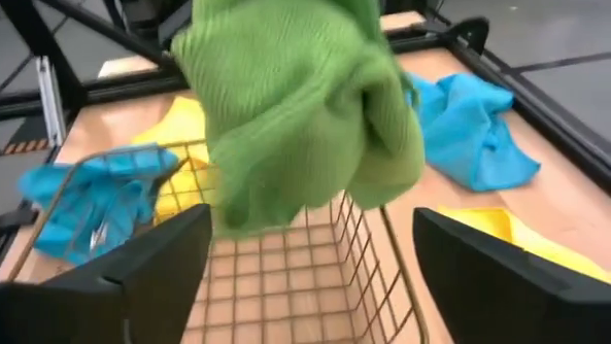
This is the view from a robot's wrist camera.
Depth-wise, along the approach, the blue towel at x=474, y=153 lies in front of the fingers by 11 inches.
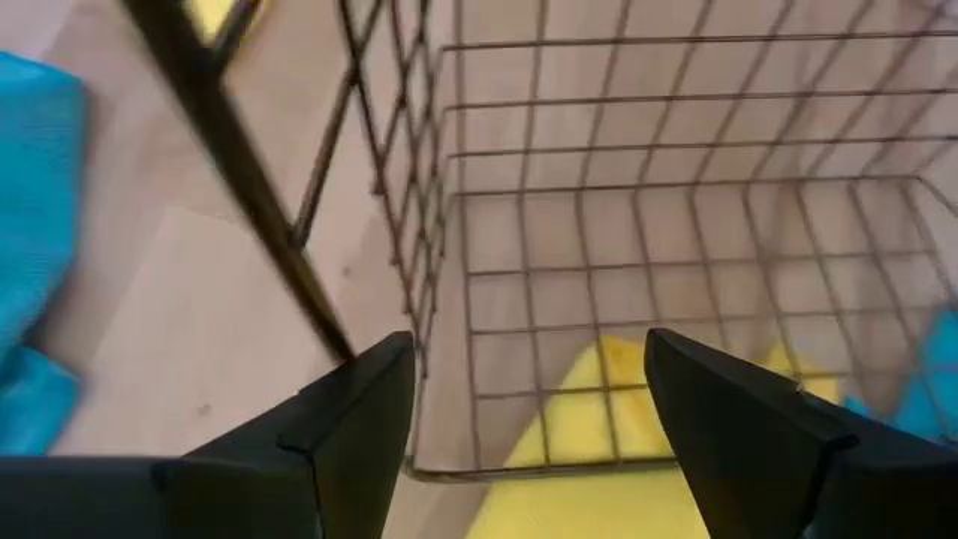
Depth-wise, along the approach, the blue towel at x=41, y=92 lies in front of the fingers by 6 inches.
